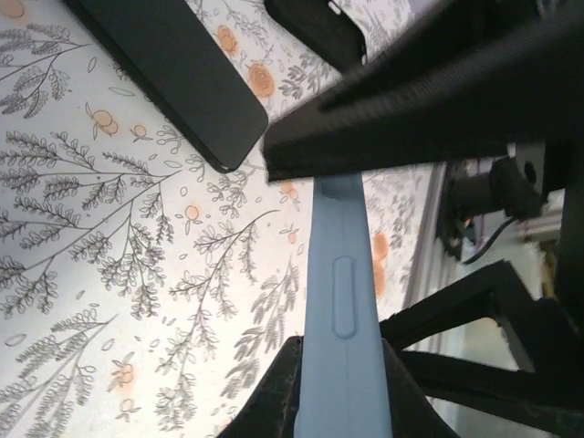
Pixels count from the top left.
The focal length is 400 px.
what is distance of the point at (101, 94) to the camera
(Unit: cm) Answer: Approx. 22.1 cm.
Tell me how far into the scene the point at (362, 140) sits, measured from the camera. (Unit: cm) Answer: Approx. 7.5 cm.
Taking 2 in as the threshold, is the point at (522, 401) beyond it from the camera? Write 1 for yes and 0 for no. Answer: 1
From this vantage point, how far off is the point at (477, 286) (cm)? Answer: Approx. 15.5 cm.
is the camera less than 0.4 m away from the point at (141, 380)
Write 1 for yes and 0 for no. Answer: 1
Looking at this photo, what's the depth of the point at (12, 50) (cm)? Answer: Approx. 19.4 cm.
